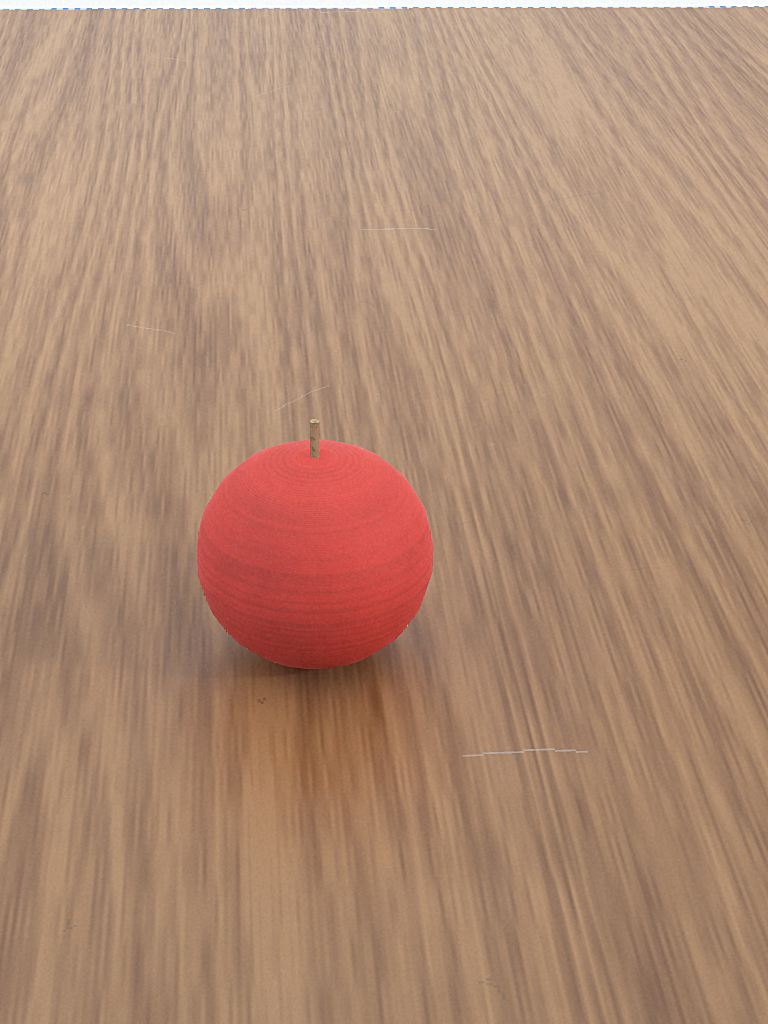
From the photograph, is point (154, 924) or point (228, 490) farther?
point (228, 490)

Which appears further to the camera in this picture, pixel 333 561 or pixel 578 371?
pixel 578 371

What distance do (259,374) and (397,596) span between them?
20.6cm

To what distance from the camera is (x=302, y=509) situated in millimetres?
464

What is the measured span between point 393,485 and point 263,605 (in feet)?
0.152

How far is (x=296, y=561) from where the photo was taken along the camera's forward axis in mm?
462

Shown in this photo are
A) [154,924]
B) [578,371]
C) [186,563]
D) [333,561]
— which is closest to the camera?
[154,924]

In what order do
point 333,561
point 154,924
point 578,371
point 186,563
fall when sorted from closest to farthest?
point 154,924, point 333,561, point 186,563, point 578,371

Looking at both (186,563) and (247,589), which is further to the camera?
(186,563)

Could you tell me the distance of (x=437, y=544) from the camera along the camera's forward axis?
21.89 inches

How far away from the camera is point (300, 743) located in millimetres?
467

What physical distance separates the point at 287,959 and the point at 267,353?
31.9 centimetres

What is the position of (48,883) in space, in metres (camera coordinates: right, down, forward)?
(-0.076, 0.084, 0.418)

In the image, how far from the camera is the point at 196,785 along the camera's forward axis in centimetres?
45.1

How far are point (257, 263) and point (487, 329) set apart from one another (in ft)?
0.365

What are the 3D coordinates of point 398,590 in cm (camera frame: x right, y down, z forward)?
(0.4, 2.0, 47.2)

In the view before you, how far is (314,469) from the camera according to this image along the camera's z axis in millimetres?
473

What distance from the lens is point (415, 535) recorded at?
477 mm

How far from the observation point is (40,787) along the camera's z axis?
44.9 cm

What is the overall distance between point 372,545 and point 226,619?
4.4 cm

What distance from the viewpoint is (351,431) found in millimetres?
622

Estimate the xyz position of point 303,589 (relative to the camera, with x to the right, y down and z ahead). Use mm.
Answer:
(-20, 19, 462)

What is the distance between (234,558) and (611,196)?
0.421 m
